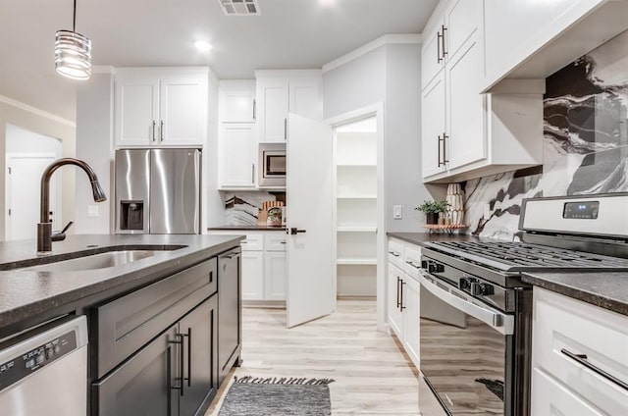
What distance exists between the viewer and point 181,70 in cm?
384

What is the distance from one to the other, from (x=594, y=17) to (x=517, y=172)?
1.06 m

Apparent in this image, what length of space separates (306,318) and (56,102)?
4697 millimetres

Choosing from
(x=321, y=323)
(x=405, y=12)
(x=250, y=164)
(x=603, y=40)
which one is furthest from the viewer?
(x=250, y=164)

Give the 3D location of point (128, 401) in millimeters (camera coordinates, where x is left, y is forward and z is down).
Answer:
(537, 1014, 559)

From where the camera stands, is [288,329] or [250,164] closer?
[288,329]

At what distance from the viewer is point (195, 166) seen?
3715 millimetres

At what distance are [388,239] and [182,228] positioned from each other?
2.14m

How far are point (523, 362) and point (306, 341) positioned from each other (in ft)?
6.94

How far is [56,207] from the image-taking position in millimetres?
6059

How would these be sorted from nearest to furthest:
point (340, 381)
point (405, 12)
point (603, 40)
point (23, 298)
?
point (23, 298) → point (603, 40) → point (340, 381) → point (405, 12)

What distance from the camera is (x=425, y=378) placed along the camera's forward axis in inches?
68.8

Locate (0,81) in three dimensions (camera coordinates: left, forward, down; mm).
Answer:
(3799, 4258, -1528)

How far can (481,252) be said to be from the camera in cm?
144

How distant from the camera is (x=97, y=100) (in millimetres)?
3828

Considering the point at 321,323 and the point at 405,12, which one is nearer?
the point at 405,12

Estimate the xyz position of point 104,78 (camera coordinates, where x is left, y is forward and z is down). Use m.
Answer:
(2.29, 3.84, -1.41)

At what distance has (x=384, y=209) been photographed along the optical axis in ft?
10.3

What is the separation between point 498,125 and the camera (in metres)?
1.86

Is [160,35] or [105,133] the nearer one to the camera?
[160,35]

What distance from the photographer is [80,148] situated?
3.83m

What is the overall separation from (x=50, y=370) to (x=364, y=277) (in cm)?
378

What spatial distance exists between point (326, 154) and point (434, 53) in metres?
1.34
